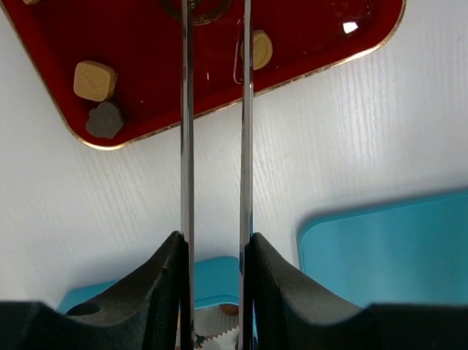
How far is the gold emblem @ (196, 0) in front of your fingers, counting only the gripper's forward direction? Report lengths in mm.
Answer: Close to 171 mm.
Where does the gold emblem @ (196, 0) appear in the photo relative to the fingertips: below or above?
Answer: In the photo, the gold emblem @ (196, 0) is above the fingertips.
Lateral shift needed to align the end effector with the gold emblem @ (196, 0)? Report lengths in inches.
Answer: Should be 0.5 in left.
